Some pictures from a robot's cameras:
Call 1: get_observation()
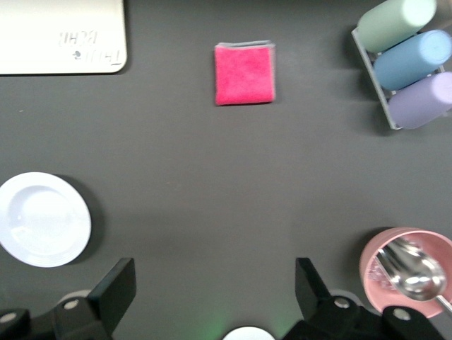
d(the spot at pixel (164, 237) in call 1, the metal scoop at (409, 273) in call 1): 53.2 cm
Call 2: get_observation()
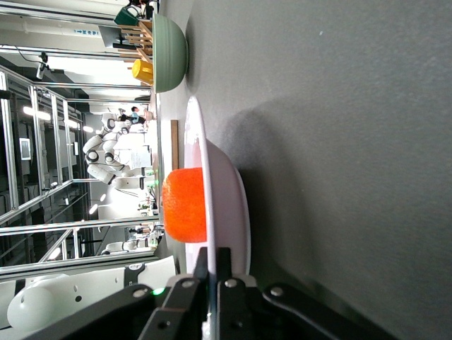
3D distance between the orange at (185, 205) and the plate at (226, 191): 5.7 cm
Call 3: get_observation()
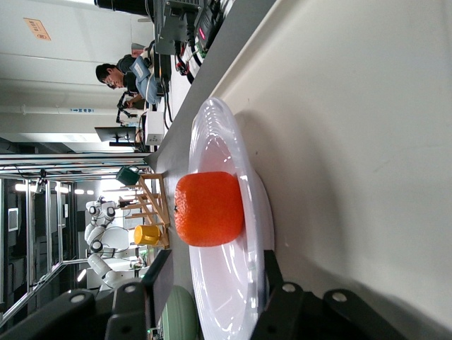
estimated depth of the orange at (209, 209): 22.0 cm
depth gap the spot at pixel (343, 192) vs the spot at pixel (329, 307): 2.7 cm
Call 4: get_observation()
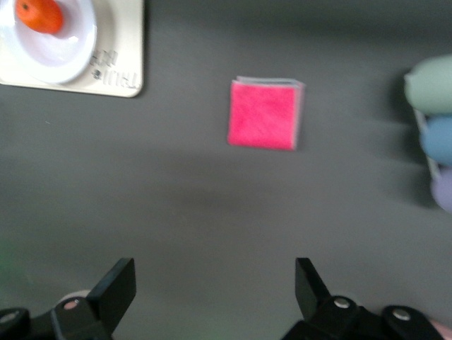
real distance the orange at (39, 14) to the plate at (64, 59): 8.7 cm
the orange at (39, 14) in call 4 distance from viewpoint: 50.0 cm
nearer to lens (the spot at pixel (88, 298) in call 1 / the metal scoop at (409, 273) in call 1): The spot at pixel (88, 298) in call 1
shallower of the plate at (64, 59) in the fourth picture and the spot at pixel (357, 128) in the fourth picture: The spot at pixel (357, 128) in the fourth picture
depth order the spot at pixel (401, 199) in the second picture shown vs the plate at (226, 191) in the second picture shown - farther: The plate at (226, 191) in the second picture shown
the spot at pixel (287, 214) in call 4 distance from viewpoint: 53.2 cm
